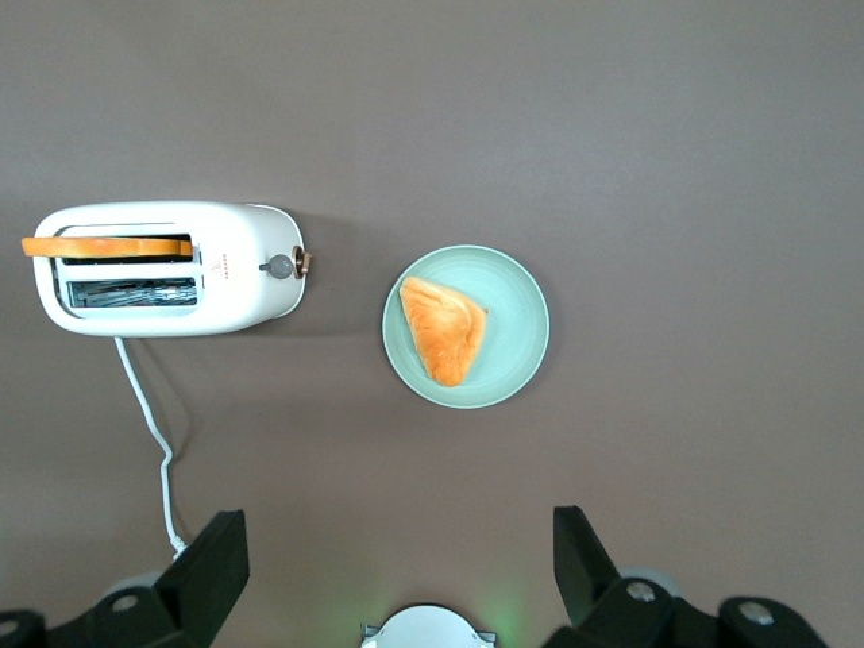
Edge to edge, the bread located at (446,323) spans 9.7 centimeters.
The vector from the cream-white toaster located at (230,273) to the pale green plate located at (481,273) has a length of 28.5 centimeters.
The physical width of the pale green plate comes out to 19.9 centimeters.
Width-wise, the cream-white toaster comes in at 12.7 centimeters.
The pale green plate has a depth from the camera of 62.7 centimeters.
